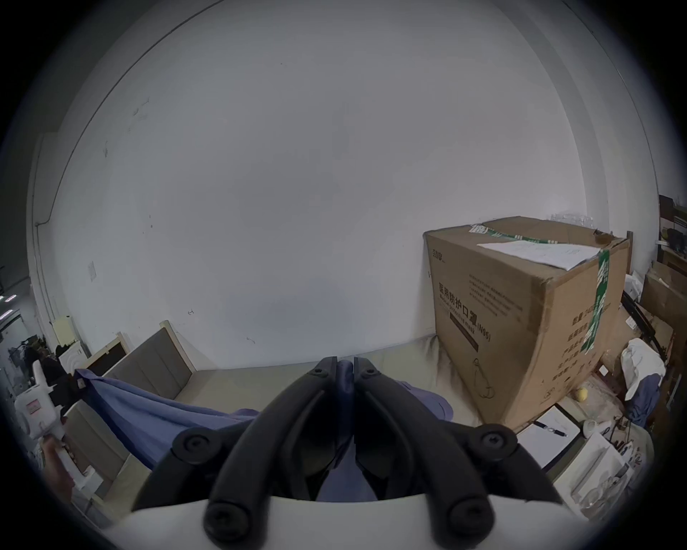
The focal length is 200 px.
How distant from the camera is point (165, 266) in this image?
85.8 centimetres

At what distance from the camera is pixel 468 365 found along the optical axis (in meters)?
0.560

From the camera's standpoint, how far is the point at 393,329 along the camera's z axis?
36.71 inches

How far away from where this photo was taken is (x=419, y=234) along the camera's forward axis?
31.66 inches

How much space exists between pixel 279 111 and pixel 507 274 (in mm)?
979

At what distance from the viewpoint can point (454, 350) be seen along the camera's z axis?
680 millimetres

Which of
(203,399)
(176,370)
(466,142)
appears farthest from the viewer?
(176,370)

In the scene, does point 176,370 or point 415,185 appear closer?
point 415,185

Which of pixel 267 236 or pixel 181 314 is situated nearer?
pixel 267 236

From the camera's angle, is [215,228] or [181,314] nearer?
[215,228]

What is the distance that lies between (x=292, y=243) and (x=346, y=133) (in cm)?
50.5

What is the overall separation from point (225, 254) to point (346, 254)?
0.555 m

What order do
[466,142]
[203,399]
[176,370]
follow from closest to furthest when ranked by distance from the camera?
[466,142]
[203,399]
[176,370]

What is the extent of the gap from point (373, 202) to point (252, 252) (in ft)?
1.828

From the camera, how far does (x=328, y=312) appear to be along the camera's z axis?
910mm

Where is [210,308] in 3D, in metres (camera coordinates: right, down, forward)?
(-0.700, 0.175, 0.921)

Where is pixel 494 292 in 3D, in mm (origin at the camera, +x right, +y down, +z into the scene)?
(341, 37, 377)

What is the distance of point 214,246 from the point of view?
82.8 cm

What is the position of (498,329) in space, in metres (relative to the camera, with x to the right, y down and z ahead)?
(0.359, 0.125, 0.369)

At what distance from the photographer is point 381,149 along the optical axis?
27.81 inches

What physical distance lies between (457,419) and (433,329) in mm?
506

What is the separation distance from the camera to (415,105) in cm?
63.6

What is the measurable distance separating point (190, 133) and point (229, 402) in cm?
133.7
